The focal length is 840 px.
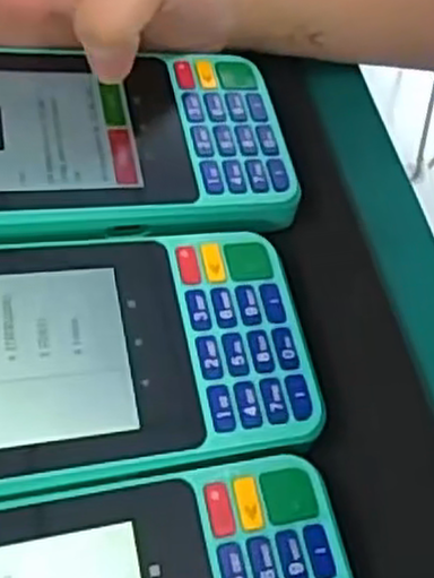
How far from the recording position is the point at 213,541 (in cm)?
23.5

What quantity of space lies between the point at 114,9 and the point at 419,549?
0.20 meters

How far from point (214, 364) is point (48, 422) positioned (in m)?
0.05

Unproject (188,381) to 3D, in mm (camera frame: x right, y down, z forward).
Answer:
(-8, 26, 253)

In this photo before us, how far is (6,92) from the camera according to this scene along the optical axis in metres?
0.28

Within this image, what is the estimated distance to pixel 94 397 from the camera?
0.24m

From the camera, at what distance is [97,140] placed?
0.28 meters

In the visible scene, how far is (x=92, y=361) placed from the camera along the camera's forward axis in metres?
0.25

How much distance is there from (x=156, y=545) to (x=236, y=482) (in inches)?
1.08

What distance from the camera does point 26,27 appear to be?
0.944 ft

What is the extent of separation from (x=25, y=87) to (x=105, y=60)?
3.3 cm

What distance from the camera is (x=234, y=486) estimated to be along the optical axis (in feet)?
0.80

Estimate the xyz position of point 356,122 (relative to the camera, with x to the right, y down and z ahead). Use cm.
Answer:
(5.8, -6.9, 34.1)

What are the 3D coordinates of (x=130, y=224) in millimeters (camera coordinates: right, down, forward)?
(-28, -21, 272)

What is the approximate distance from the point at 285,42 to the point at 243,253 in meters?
0.10

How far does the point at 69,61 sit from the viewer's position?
0.982 ft

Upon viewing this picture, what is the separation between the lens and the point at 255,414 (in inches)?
9.94
